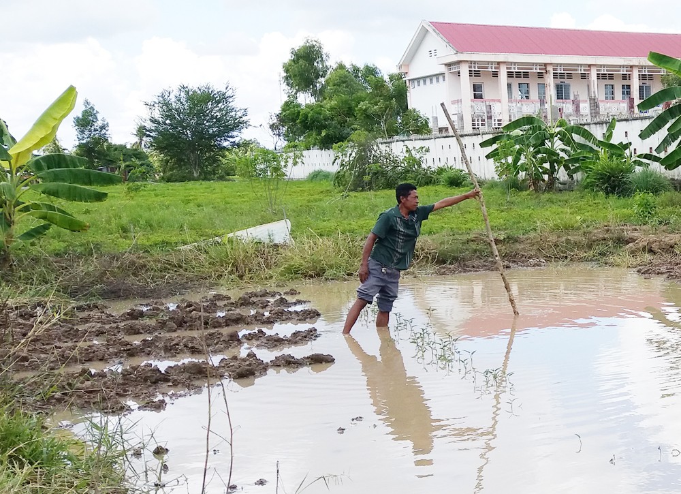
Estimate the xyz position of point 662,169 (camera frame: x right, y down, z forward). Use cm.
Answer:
(687, -166, 1686)

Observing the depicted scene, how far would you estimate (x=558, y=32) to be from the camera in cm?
3306

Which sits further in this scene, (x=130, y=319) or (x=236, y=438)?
(x=130, y=319)

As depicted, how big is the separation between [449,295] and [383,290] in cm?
220

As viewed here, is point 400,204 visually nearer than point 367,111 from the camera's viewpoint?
Yes

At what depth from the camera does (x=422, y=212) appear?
7.69 m

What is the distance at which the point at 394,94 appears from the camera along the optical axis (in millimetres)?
38844

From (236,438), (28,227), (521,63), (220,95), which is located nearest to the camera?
(236,438)

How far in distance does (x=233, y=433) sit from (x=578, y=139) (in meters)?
15.0

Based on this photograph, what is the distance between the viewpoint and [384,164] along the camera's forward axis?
22656 mm

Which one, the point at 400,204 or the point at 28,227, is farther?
the point at 28,227

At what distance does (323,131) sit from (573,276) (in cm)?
2311

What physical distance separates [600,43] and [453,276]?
2541 centimetres

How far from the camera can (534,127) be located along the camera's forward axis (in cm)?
1772

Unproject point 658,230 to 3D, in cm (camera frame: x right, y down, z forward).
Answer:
(481, -25, 1195)

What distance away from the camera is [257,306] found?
962 cm

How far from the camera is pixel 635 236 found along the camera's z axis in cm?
1177

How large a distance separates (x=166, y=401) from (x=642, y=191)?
12.2 metres

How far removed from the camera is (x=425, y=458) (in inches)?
181

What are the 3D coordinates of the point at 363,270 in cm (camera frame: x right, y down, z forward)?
(22, 22, 761)

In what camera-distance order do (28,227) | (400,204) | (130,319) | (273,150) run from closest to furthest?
(400,204), (130,319), (28,227), (273,150)

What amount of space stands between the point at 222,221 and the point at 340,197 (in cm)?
541

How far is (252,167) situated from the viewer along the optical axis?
17.3 m
